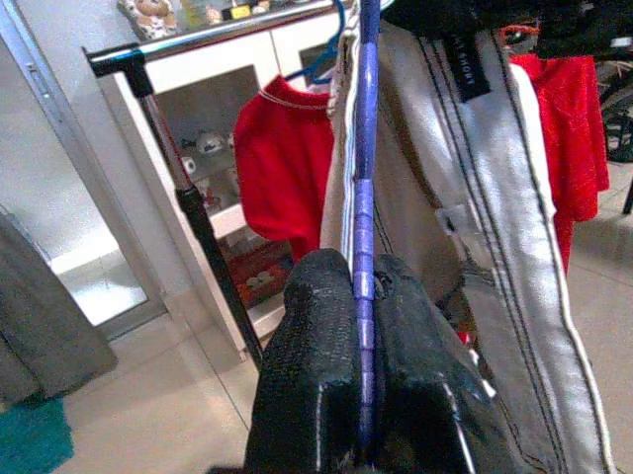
Q: Work out how far the spot at (454,45) is from the camera's viewpoint. Answer in cm.
A: 17.6 centimeters
Q: depth of the spot at (363,59)
Answer in cm.
A: 10.2 centimeters
Q: Who's farther from the camera here, the spot at (226,28) or the spot at (328,305)?
A: the spot at (226,28)
